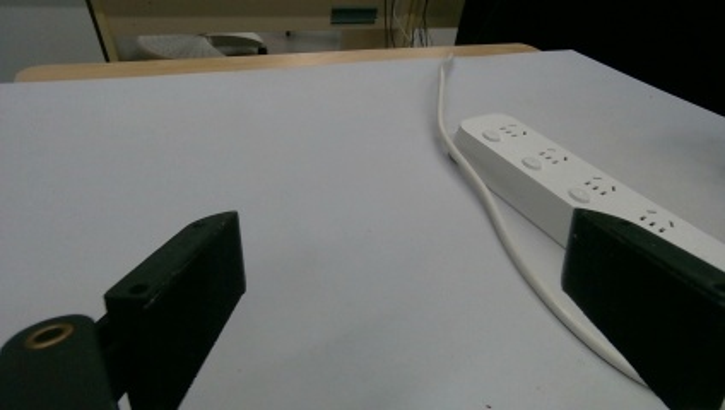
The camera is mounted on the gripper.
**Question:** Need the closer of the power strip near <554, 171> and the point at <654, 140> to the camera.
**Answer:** Going with the power strip near <554, 171>.

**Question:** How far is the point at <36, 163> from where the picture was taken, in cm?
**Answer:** It's roughly 25.6 centimeters from the lens.

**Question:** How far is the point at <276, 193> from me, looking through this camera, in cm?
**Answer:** Roughly 26.5 centimeters.

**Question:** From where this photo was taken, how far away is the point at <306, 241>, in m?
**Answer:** Maybe 0.235 meters.

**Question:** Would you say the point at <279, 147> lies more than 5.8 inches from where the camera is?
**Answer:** Yes.

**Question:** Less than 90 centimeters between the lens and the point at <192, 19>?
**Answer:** No.

